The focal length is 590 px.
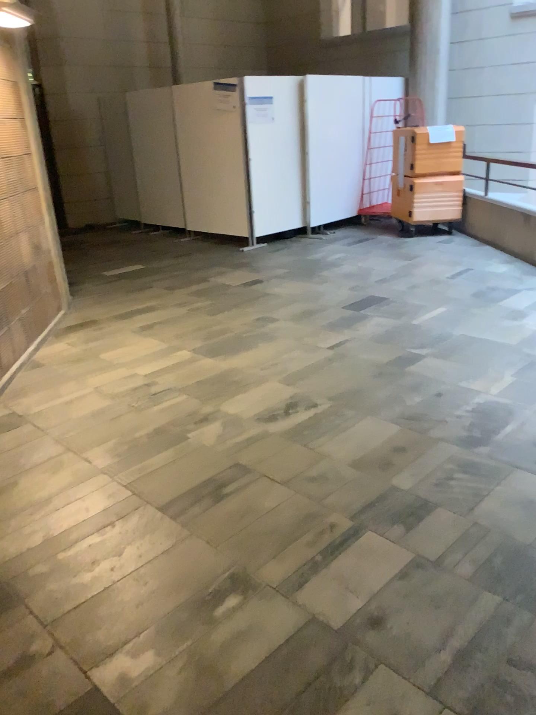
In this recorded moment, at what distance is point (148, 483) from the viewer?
2.62m

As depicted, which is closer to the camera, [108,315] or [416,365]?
[416,365]

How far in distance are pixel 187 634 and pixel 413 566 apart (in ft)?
2.58

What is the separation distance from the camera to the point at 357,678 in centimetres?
165

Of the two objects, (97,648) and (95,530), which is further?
(95,530)

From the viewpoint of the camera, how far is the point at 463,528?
2205 mm

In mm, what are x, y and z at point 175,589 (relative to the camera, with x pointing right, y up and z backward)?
(-306, -806, -1996)

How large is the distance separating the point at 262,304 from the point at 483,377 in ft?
6.82

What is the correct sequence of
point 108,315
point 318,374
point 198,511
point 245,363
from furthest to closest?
1. point 108,315
2. point 245,363
3. point 318,374
4. point 198,511

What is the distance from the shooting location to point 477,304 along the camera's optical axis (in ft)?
15.3

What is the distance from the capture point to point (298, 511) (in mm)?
2367

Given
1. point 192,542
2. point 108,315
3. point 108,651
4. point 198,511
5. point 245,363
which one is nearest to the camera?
point 108,651

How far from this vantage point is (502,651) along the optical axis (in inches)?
67.4

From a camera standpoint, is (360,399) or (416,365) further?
(416,365)

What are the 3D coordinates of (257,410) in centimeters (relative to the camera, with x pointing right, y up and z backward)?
(-5, -33, -322)

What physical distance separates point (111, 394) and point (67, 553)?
143 cm

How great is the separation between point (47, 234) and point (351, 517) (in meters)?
3.64

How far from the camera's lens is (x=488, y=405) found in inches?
123

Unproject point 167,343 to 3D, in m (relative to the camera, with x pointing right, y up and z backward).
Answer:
(-0.71, 0.04, -4.27)

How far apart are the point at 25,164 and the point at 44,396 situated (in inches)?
66.9

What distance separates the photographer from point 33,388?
144 inches

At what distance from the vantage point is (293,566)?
2066 mm

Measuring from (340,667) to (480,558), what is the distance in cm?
67
